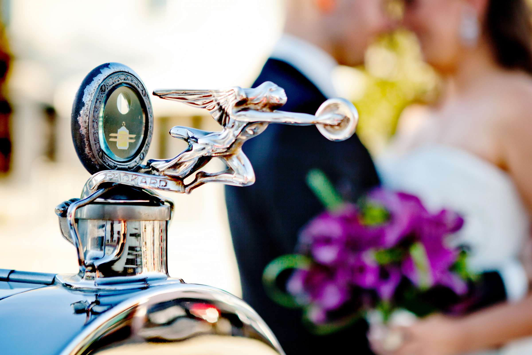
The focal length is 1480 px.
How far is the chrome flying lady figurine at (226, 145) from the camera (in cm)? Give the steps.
Endpoints: (82, 195), (356, 111)
True size ≈ 24.9 cm
Size in the image = √((356 - 82)² + (195 - 111)²) = 287 px
Distance = focal length × true size / size in the image = 1480 × 24.9 / 287 = 128.4 cm
